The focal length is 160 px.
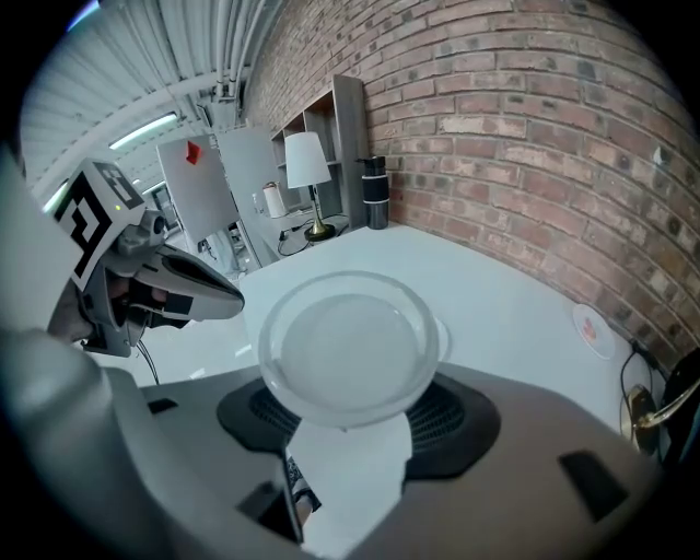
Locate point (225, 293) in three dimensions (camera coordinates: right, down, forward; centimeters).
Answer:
(-12.7, 1.3, 13.9)

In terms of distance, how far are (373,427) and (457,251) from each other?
0.473 m

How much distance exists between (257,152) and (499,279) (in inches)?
75.06

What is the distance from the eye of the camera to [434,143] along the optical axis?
0.370 metres

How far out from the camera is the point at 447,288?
1.073ft

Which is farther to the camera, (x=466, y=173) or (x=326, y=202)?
(x=326, y=202)

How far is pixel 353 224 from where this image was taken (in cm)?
68.0

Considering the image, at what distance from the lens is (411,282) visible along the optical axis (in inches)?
13.86

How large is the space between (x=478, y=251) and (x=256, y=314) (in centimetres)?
60.8

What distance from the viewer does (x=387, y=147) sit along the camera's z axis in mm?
496

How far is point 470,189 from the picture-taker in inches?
14.26

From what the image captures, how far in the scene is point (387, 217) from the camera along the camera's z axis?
0.584 metres

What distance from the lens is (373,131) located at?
19.70 inches

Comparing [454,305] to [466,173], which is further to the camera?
[466,173]

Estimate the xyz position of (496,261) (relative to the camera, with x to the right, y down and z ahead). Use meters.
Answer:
(0.394, -0.053, 0.380)

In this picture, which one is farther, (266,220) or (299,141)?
(266,220)

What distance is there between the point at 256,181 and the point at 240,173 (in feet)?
0.552
